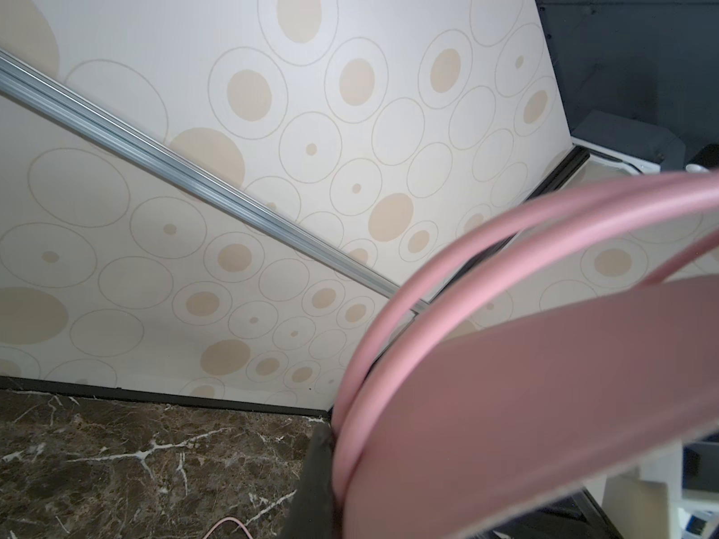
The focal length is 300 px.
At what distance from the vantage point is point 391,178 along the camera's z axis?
22.70 inches

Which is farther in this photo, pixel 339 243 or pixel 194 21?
pixel 339 243

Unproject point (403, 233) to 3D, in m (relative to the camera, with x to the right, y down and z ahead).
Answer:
(0.095, -0.074, 0.674)

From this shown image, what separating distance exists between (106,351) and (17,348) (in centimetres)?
11.4

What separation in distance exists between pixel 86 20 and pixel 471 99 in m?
0.555

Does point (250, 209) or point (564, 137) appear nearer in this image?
point (250, 209)

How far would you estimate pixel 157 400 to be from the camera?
1.917 feet

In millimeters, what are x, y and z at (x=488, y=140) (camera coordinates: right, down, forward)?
(260, -245, 631)

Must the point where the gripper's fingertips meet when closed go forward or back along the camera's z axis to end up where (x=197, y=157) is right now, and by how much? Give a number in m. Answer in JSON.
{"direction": "forward", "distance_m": 0.319}

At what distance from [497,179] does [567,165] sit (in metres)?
0.202

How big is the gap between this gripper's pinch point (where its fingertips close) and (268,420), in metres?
0.737

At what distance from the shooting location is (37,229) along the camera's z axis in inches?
14.72

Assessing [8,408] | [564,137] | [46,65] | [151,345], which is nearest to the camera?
[46,65]

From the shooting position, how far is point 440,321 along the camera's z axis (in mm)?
62

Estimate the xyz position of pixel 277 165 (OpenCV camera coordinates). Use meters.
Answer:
(-0.131, -0.154, 0.469)

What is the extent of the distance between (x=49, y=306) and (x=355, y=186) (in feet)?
1.713

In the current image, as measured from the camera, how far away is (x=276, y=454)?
26.60 inches

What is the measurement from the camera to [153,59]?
33.6cm

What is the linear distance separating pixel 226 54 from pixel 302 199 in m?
0.218

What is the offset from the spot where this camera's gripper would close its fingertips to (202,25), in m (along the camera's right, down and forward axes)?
(-0.176, -0.317, 0.245)

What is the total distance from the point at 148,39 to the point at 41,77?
113 millimetres

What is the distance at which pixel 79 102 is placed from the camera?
310mm

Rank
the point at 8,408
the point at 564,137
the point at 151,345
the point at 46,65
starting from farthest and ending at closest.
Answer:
1. the point at 564,137
2. the point at 151,345
3. the point at 8,408
4. the point at 46,65

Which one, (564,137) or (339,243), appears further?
(564,137)

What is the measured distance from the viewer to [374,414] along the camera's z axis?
0.065m

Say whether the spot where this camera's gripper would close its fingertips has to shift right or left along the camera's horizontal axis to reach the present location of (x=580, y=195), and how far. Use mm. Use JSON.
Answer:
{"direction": "right", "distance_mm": 59}

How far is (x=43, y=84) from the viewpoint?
11.42 inches
